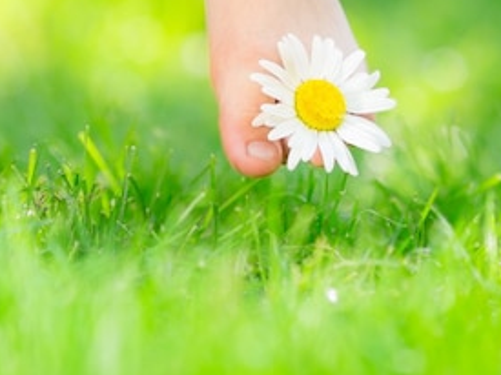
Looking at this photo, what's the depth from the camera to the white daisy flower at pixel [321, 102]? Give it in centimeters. Its depth is about 97 centimeters.
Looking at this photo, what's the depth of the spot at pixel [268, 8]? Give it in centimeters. Depth: 100 centimeters.
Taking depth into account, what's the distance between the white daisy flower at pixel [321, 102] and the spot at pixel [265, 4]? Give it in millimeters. Around 54 millimeters.
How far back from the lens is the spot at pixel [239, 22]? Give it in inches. About 39 inches from the camera.
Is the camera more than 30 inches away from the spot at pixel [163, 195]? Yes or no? yes
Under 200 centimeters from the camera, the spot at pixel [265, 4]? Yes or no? yes
